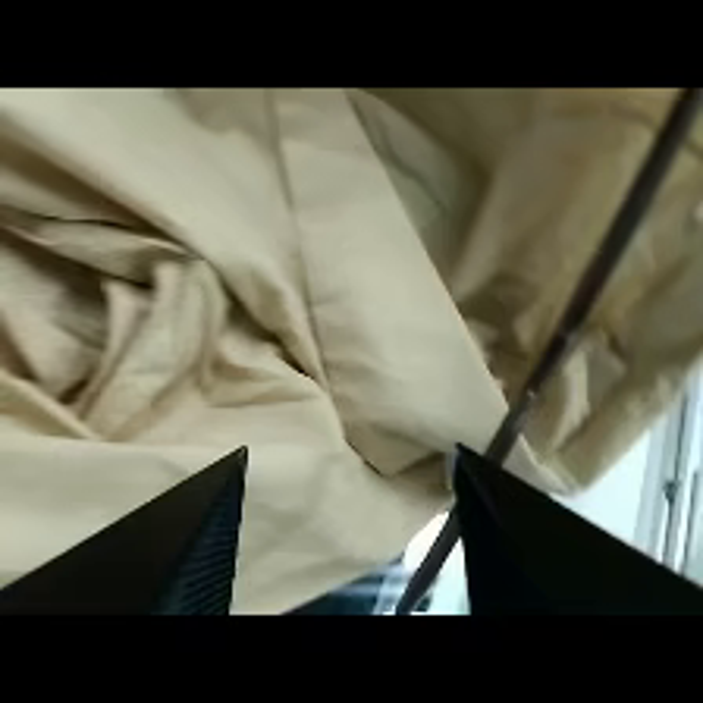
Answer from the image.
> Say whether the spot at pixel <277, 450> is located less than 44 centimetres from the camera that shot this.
yes
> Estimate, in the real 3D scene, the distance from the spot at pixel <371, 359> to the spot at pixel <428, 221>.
Roughly 8.9 centimetres in a straight line.
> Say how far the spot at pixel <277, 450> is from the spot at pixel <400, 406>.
Somewhere around 5.1 centimetres.
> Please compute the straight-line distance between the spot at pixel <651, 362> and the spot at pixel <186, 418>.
Somewhere around 20.6 centimetres.
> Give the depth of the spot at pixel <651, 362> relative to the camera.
33.7 centimetres or so.
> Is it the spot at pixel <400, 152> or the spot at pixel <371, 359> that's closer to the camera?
The spot at pixel <371, 359>, it seems.
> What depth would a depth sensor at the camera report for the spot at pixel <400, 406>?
Roughly 29.4 centimetres from the viewpoint.
